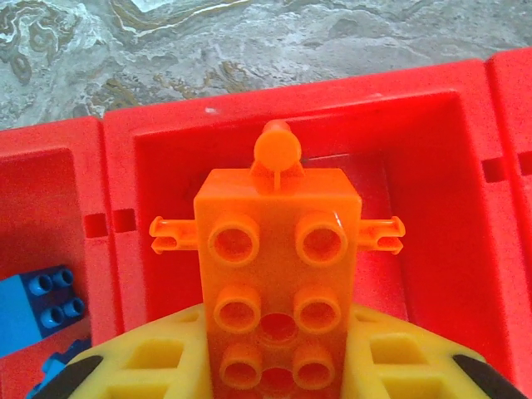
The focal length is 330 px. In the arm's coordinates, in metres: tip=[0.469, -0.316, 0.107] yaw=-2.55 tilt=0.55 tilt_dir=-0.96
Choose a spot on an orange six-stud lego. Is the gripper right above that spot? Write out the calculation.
Orange six-stud lego: pixel (278, 249)
Spot straight below the gripper: (274, 322)
Error right in the picture ≈ 0.001 m
Error up in the picture ≈ 0.022 m
Picture right, in the arm's axes = (cos(yaw), sin(yaw)) = (cos(-2.55), sin(-2.55)) = (-0.830, -0.558)
Picture up, in the arm's axes = (-sin(yaw), cos(yaw)) = (0.558, -0.830)
Move = error right * picture right + error up * picture up = 0.001 * (-0.830, -0.558) + 0.022 * (0.558, -0.830) = (0.011, -0.019) m
Goal = tip + move = (0.469, -0.316) + (0.011, -0.019) = (0.480, -0.335) m
Distance to move = sqrt(0.011^2 + (-0.019)^2) = 0.022 m
Lined up (within 0.02 m)? 0.022 >= 0.02, so no
